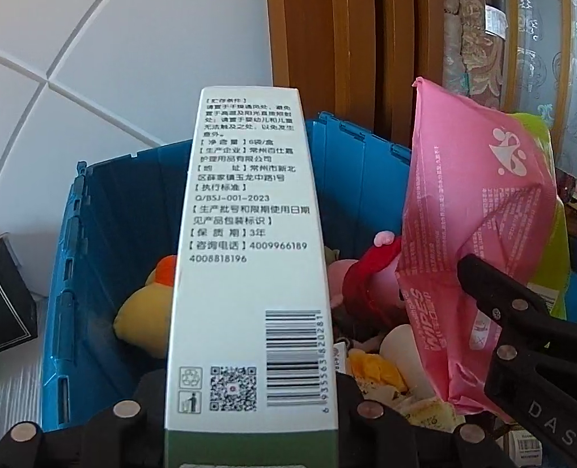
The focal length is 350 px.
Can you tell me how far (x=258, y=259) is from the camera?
3.63 inches

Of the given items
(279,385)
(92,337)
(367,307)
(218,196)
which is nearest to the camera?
(279,385)

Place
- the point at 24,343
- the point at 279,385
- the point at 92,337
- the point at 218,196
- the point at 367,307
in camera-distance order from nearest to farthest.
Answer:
the point at 279,385, the point at 218,196, the point at 92,337, the point at 367,307, the point at 24,343

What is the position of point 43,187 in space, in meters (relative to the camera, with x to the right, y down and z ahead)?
(-0.434, -0.091, 0.508)

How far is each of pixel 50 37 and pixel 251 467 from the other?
2.090ft

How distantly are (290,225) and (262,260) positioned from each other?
1.4cm

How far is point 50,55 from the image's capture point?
422mm

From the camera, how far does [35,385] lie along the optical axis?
1.366 ft

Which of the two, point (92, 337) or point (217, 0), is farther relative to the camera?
point (217, 0)

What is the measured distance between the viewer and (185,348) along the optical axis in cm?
7.7

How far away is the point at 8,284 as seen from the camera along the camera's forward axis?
17.62 inches

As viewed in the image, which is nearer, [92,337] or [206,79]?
[92,337]

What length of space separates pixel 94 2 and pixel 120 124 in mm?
231

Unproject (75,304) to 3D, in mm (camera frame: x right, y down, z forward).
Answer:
(-141, 46, 198)

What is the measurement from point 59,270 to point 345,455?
0.766 feet

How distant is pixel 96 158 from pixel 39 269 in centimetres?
25.3

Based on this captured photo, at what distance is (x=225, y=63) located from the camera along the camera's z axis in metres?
0.586

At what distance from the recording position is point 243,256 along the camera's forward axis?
9.2cm

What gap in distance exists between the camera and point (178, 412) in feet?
0.222

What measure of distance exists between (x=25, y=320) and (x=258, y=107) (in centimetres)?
60.7

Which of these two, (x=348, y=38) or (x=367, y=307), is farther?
(x=348, y=38)

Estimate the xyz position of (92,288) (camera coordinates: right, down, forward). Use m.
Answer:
(-0.160, 0.044, 0.251)

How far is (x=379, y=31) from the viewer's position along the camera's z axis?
570 mm
